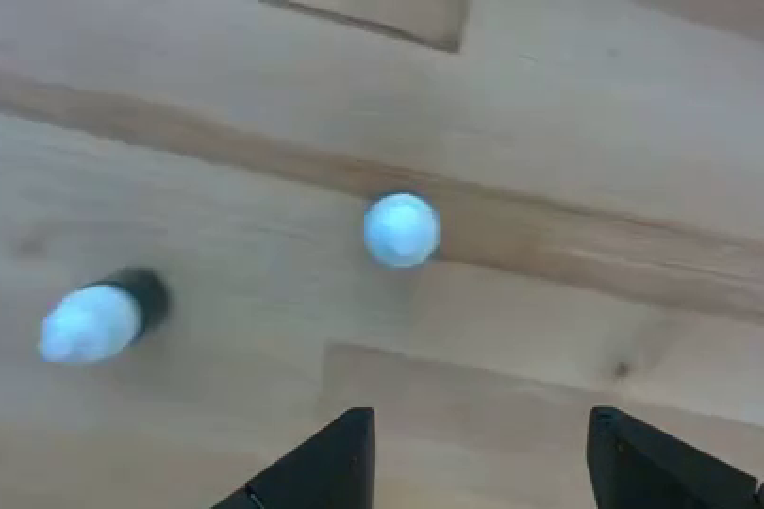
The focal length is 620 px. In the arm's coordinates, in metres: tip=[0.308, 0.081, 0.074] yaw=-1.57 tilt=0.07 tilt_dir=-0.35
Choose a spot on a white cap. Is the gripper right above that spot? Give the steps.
White cap: at (398, 219)
Where the gripper would land: (465, 317)
Gap right in the picture ≈ -0.018 m
Gap up in the picture ≈ 0.034 m
Picture right, in the arm's axes = (cos(yaw), sin(yaw)) = (cos(-1.57), sin(-1.57)) = (0.001, -1.000)
Picture up, in the arm's axes = (-sin(yaw), cos(yaw)) = (1.000, 0.001)
Move = gap right · picture right + gap up · picture up = -0.018 · (0.001, -1.000) + 0.034 · (1.000, 0.001) = (0.034, 0.018) m
Goal = tip + move = (0.308, 0.081) + (0.034, 0.018) = (0.342, 0.099) m
Distance to move = √(0.034² + 0.018²) = 0.038 m
Lined up (within 0.02 m)? 0.038 ≥ 0.02, so no
